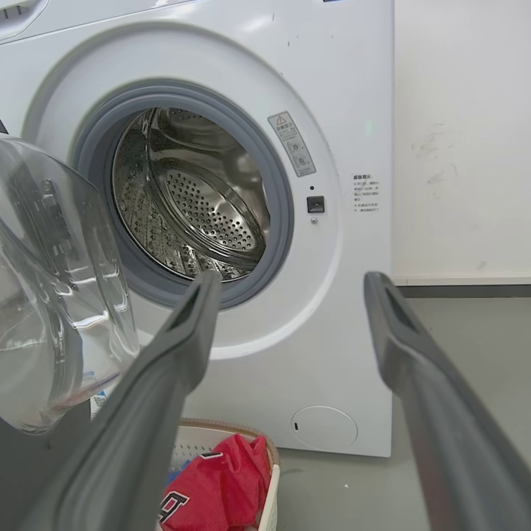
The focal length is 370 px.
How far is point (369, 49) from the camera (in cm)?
38.4
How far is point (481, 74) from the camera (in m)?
0.87
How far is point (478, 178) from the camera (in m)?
0.98
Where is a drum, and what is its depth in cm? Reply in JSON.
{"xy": [193, 199], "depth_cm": 91.7}
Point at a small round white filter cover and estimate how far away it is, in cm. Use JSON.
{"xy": [324, 427], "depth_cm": 63.6}
